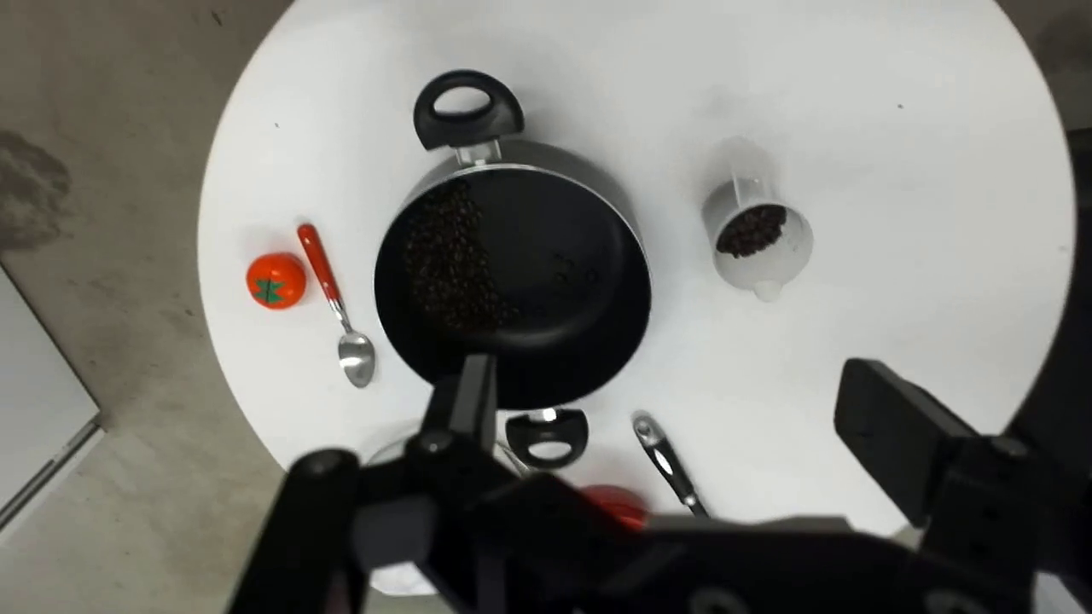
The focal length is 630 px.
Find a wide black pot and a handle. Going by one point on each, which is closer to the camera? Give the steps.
Wide black pot: pixel (555, 228), depth ≈ 62.9 cm
Handle: pixel (475, 126), depth ≈ 47.5 cm
Comparison: 47.5 < 62.9
Closer to the camera: handle
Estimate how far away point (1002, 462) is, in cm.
11.2
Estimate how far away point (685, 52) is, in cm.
54.1
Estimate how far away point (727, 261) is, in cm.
60.0
